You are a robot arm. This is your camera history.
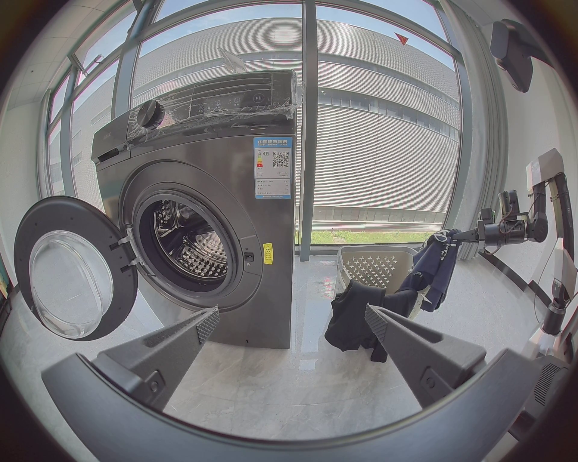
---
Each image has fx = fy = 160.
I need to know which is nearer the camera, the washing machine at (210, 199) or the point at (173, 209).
the washing machine at (210, 199)
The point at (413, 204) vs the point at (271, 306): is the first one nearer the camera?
no
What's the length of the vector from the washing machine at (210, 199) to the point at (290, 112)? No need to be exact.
roughly 0.22 m
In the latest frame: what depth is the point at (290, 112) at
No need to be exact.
roughly 0.21 m
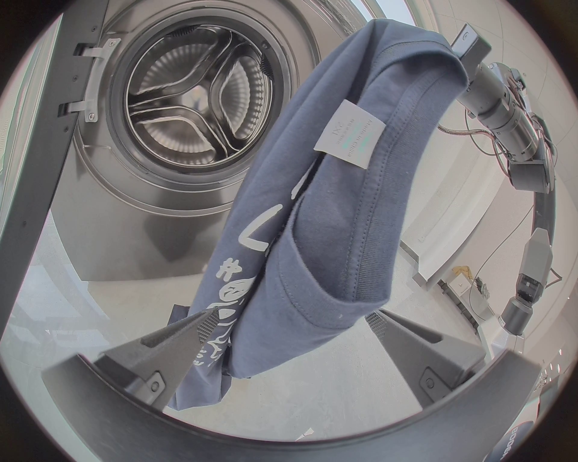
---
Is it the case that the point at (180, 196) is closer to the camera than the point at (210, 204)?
yes
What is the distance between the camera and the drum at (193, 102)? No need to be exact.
roughly 0.34 m
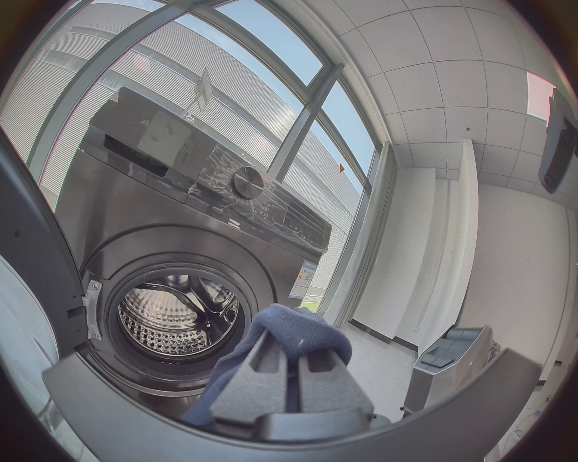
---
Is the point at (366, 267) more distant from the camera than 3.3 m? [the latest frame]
no
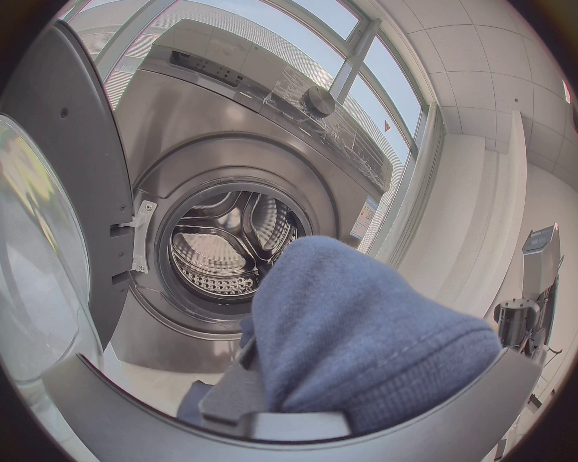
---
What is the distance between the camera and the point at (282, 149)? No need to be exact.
roughly 0.25 m
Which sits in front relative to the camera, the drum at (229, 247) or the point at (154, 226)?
the point at (154, 226)
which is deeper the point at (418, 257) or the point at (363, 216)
the point at (418, 257)
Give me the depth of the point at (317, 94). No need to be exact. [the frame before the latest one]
roughly 1.22 m
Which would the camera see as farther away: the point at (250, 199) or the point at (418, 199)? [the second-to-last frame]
the point at (418, 199)
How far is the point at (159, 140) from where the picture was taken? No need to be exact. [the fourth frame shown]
roughly 0.16 m
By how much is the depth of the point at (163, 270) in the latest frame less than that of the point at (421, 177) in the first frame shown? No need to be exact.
0.77 m
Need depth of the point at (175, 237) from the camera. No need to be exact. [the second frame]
roughly 0.31 m
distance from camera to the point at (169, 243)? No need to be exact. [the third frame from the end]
roughly 0.31 m
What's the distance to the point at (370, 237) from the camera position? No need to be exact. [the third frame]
roughly 1.93 m
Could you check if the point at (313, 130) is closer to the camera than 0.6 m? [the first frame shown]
no
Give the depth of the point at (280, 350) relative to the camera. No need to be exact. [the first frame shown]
roughly 0.54 m
